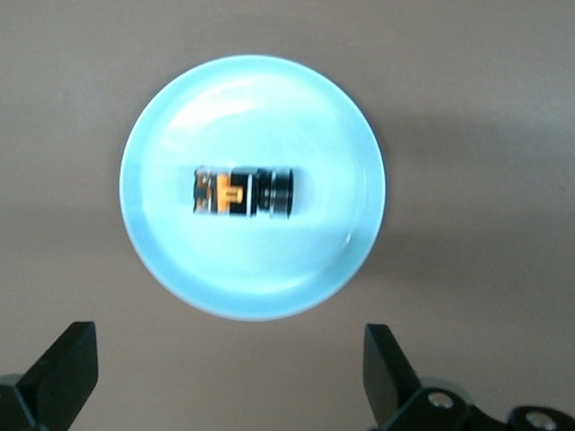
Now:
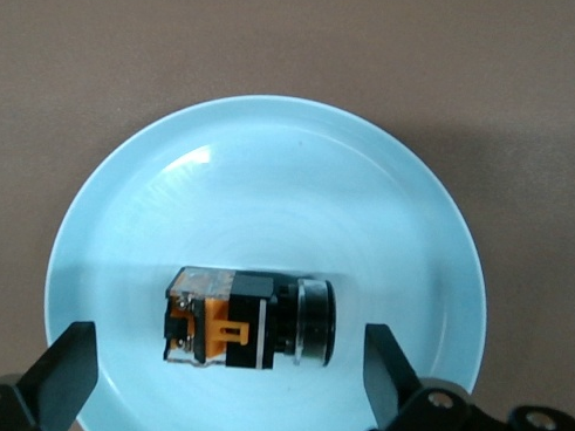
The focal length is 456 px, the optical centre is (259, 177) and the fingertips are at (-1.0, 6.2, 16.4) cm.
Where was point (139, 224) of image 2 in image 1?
[176, 139]
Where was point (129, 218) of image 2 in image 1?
[169, 135]
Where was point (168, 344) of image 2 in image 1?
[195, 203]
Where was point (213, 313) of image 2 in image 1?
[221, 183]
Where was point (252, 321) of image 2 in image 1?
[244, 187]
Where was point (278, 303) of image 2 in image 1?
[259, 178]
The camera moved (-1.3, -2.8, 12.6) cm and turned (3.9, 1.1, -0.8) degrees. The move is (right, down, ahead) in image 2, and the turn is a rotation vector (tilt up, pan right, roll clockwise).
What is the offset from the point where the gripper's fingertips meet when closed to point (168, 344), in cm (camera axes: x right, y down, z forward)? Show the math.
In image 1: (195, 203)
Lens distortion: small
Corrected for the turn = (195, 203) rotated by (-3.9, -1.1, 0.8) degrees = (185, 233)
Disparity in y = 233 - 344 = -111 px
Pixels from centre = 233 - 177 = 56 px
Depth = (focal length * move down - pixels from centre * move ahead) / disparity = (456 * (-2.8) - 56 * 12.6) / (-111) = (-1276.8 - 705.6) / (-111) = -1982.4 / (-111) = 17.9 cm
Right of the camera = (x - centre x) * depth / focal length = (168 - 259) * 17.9 / 456 = -3.6 cm
Down from the camera = (y - centre y) * depth / focal length = (344 - 177) * 17.9 / 456 = 6.6 cm
Offset = (right, down, depth) - fingertips = (-3.6, 6.6, 17.9) - (-1.0, 6.2, 16.4) = (-2.6, 0.4, 1.5) cm
Between the fingers? maybe
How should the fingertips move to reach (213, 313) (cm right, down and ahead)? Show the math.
In image 1: (221, 183)
Lens distortion: small
Corrected for the turn = (221, 183) rotated by (-3.9, -1.1, 0.8) degrees = (212, 214)
Disparity in y = 214 - 313 = -99 px
Pixels from centre = 214 - 177 = 37 px
Depth = (focal length * move down - pixels from centre * move ahead) / disparity = (456 * (-2.8) - 37 * 12.6) / (-99) = (-1276.8 - 466.2) / (-99) = -1743 / (-99) = 17.6 cm
Right of the camera = (x - centre x) * depth / focal length = (213 - 259) * 17.6 / 456 = -1.8 cm
Down from the camera = (y - centre y) * depth / focal length = (313 - 177) * 17.6 / 456 = 5.2 cm
Offset = (right, down, depth) - fingertips = (-1.8, 5.2, 17.6) - (-1.0, 6.2, 16.4) = (-0.8, -1.0, 1.2) cm
Between the fingers? maybe
